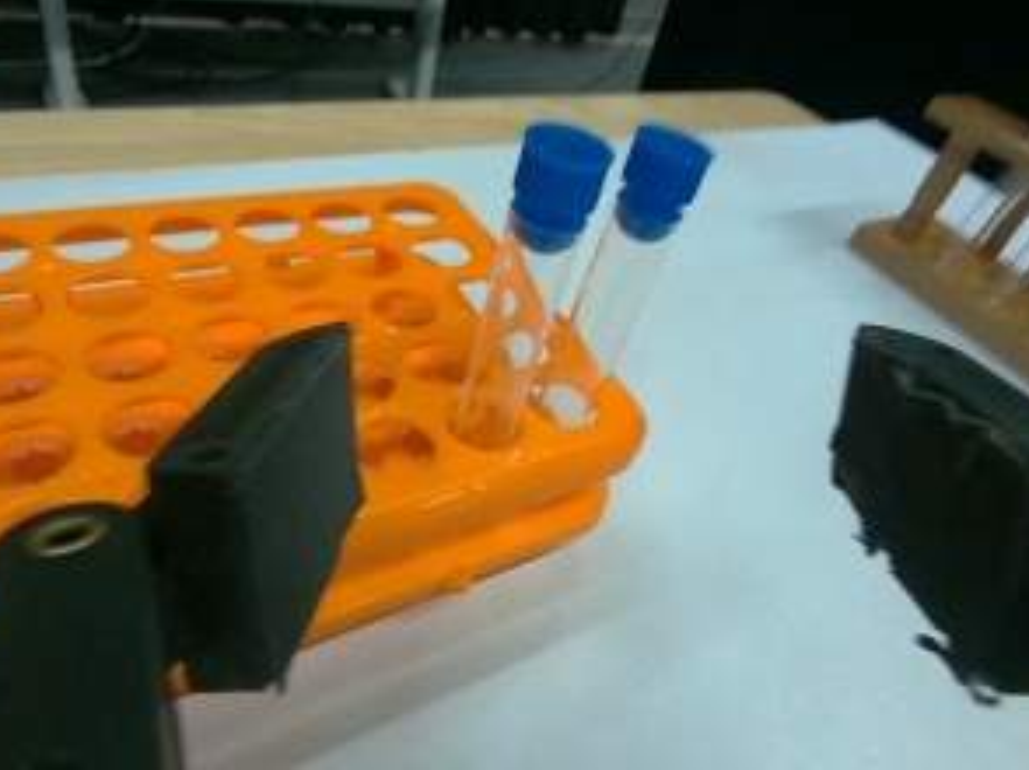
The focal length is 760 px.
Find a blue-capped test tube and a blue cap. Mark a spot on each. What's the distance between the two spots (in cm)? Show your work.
Blue-capped test tube: pixel (568, 155), depth ~ 12.8 cm
Blue cap: pixel (670, 159), depth ~ 14.4 cm
Gap across the image ~ 2.0 cm
Depth gap = 14.4 - 12.8 = 1.6 cm
Distance = sqrt(gap across the image**2 + depth gap**2) = sqrt(2.0**2 + 1.6**2) = 2.6 cm
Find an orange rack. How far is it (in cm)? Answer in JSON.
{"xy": [15, 344], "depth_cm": 16.2}
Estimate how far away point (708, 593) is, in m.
0.213
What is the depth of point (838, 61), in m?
1.205
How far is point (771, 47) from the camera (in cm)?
130.9
